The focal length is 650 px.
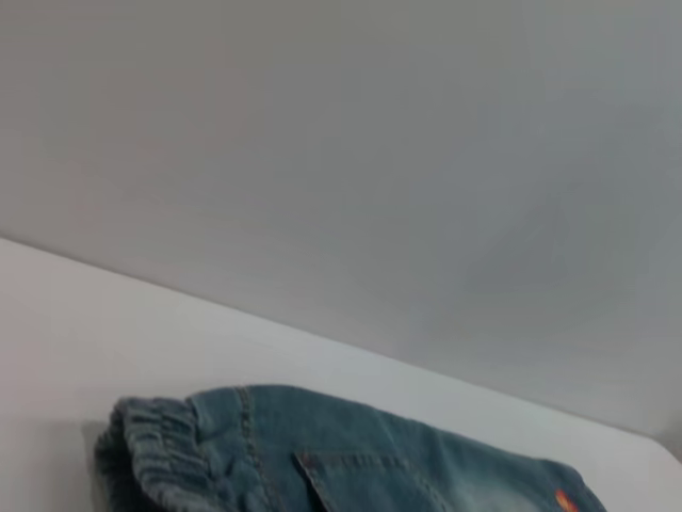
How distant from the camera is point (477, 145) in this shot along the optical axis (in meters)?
0.512

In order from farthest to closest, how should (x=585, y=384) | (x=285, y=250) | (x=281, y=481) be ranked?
(x=585, y=384) → (x=285, y=250) → (x=281, y=481)

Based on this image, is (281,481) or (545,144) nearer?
(281,481)

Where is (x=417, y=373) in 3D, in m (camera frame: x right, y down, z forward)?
(0.087, 0.119, 0.675)

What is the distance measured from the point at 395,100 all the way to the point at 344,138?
0.044 meters

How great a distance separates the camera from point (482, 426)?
26.36 inches

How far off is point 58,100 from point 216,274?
187 mm

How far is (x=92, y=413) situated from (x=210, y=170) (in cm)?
17.8

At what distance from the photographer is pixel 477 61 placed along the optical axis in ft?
1.507

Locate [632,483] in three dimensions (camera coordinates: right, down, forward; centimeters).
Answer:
(37.0, 27.8, 81.1)

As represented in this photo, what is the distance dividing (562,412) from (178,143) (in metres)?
0.650

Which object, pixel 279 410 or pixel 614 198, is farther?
pixel 614 198

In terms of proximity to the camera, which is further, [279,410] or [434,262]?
[434,262]

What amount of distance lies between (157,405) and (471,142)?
1.021 feet

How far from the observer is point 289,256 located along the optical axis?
53.1 centimetres

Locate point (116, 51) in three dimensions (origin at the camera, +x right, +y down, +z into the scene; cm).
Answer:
(-12.2, -11.7, 37.0)

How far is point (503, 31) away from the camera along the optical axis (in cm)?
45.4

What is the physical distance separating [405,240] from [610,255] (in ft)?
0.789

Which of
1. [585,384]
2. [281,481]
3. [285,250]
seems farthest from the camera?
[585,384]

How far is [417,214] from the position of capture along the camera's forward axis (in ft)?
1.783

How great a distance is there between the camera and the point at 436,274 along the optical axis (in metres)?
0.601

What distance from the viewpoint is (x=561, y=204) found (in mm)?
588

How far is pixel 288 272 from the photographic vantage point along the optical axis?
544 millimetres
